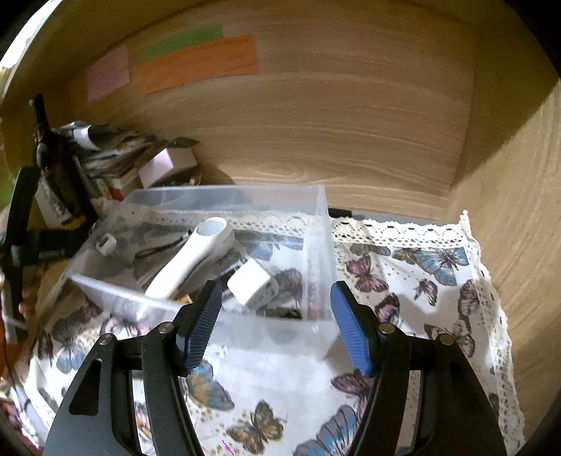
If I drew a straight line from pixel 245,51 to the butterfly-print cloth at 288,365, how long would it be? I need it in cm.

Approx. 36 cm.

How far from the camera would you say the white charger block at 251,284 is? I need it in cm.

Approx. 18 cm.

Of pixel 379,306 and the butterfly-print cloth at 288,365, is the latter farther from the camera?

No.

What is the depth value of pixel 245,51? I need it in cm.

Approx. 21 cm.

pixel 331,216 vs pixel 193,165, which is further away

Pixel 193,165.

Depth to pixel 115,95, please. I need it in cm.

Approx. 26 cm.

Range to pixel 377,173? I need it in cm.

Approx. 29 cm.

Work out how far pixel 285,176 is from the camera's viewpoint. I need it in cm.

Approx. 33 cm.

